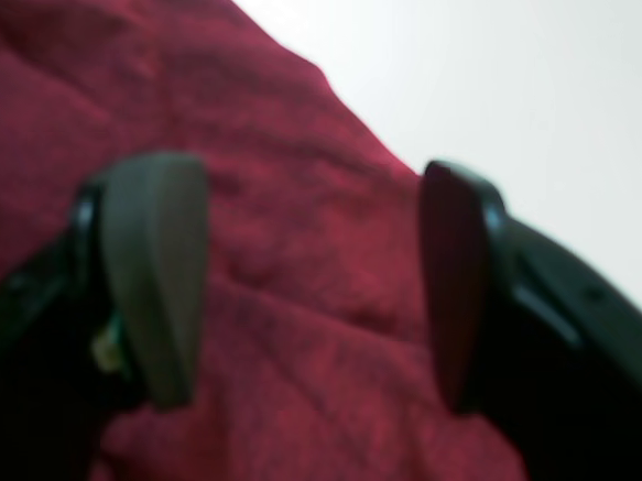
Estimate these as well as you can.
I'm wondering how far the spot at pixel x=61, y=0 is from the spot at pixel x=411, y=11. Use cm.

10.9 cm

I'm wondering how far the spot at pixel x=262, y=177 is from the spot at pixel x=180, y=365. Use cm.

9.6 cm

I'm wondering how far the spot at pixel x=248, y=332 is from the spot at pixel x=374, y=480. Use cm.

5.2 cm

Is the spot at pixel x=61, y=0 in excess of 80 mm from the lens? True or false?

true

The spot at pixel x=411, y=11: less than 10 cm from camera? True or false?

false

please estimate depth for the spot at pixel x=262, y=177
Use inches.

7.0 in

